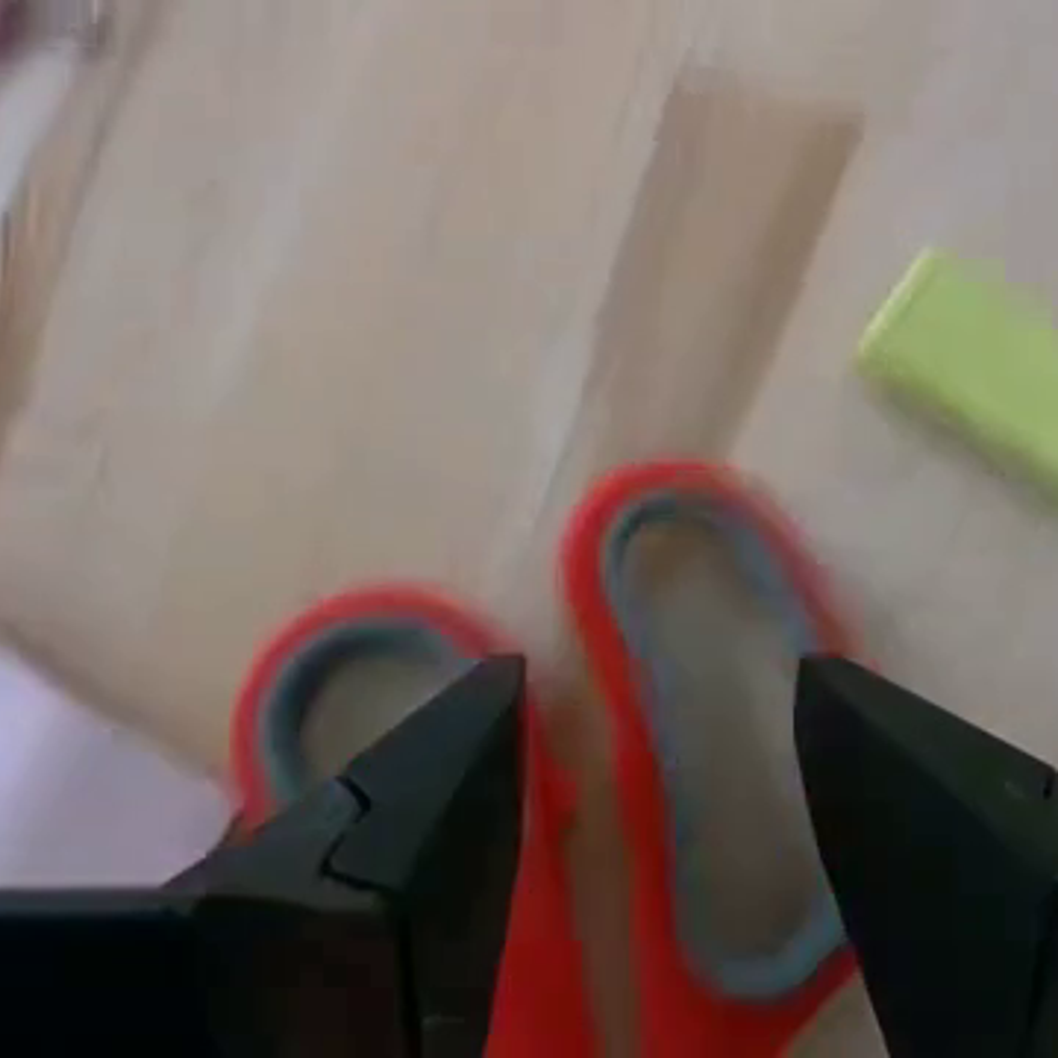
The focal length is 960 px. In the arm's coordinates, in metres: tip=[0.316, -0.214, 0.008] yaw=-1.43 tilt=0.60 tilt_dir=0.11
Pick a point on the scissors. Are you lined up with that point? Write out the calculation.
Scissors: at (645, 771)
Spot straight below the gripper: (663, 712)
Error right in the picture ≈ -0.002 m
Error up in the picture ≈ -0.008 m
Picture right, in the arm's axes = (cos(yaw), sin(yaw)) = (cos(-1.43), sin(-1.43)) = (0.140, -0.990)
Picture up, in the arm's axes = (-sin(yaw), cos(yaw)) = (0.990, 0.140)
Move = error right × picture right + error up × picture up = -0.002 × (0.140, -0.990) + (-0.008) × (0.990, 0.140) = (-0.008, 0.001) m
Goal = tip + move = (0.316, -0.214) + (-0.008, 0.001) = (0.308, -0.213) m
Distance to move = √((-0.008)² + 0.001²) = 0.008 m
Lined up (within 0.02 m)? 0.008 < 0.02, so yes
